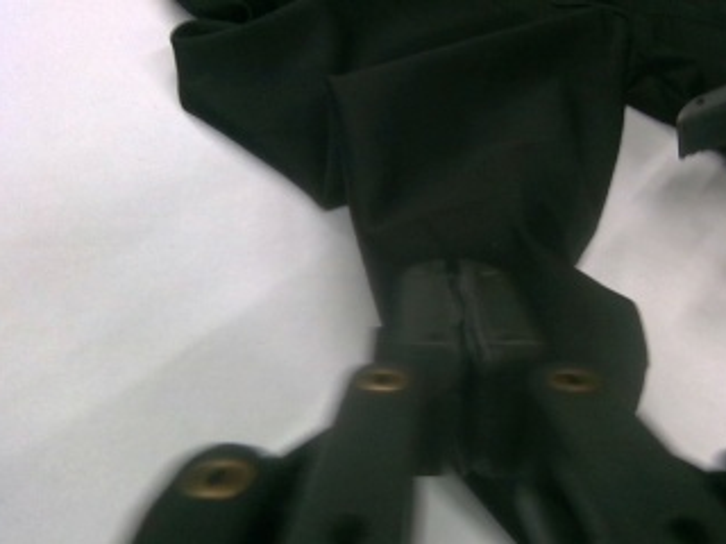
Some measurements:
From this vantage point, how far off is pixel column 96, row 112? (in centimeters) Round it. 18 cm or so.
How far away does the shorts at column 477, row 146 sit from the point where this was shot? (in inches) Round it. Close to 7 in.
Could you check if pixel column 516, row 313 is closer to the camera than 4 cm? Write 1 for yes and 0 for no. 0
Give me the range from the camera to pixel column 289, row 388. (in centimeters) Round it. Estimated at 14 cm.
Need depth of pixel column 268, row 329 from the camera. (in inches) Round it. Somewhere near 6 in.
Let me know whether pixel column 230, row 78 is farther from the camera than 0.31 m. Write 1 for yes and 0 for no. 0
